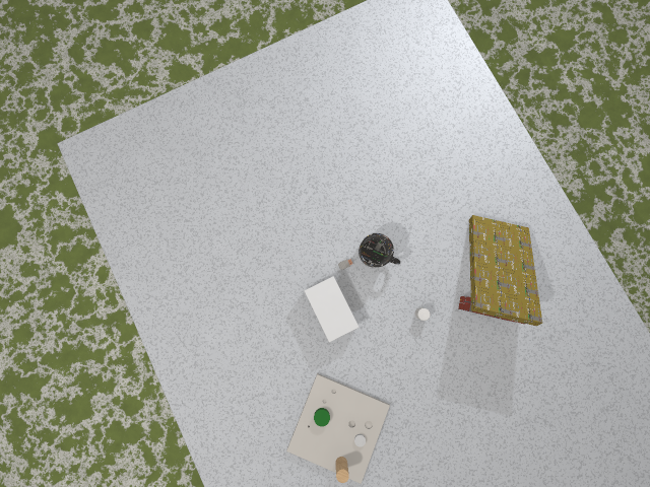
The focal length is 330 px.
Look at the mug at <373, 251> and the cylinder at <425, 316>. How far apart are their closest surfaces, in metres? 0.124 m
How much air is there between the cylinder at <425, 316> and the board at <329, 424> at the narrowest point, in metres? 0.221 m
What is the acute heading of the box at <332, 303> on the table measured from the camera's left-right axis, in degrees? 64 degrees
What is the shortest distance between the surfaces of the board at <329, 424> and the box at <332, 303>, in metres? 0.088 m
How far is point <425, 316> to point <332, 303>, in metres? 0.231 m
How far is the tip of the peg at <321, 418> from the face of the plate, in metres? 0.012 m
